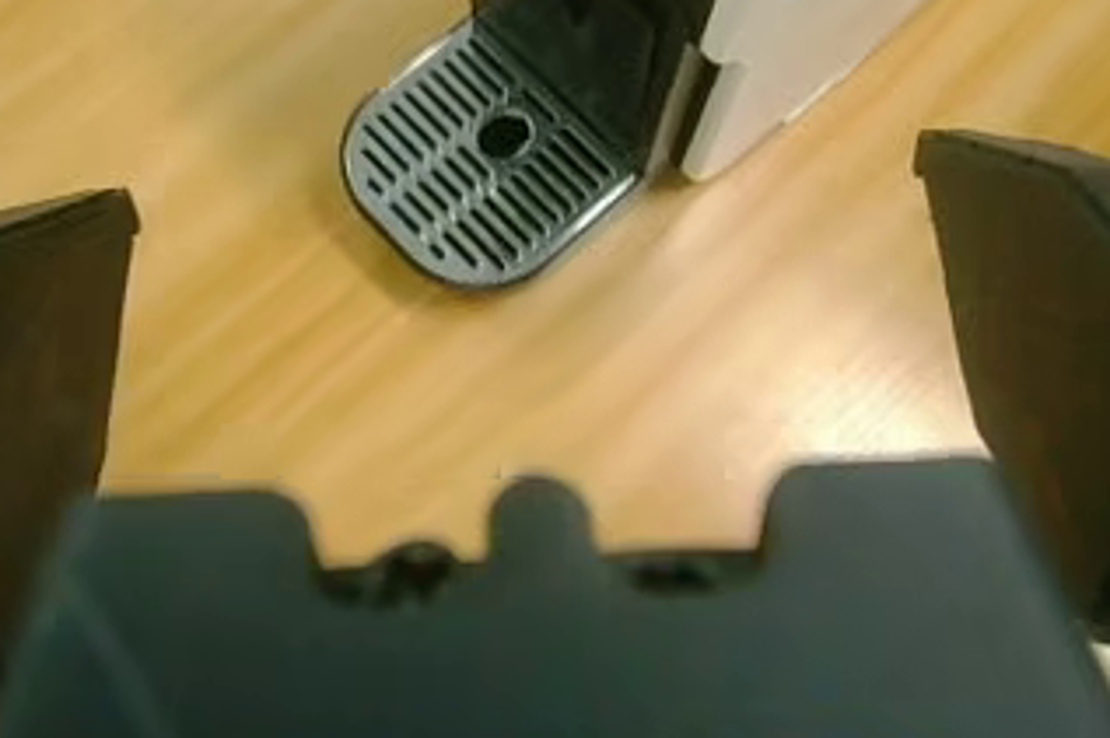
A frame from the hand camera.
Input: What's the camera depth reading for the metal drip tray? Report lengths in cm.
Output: 34.5 cm.
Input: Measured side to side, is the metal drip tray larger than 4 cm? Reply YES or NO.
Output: YES.
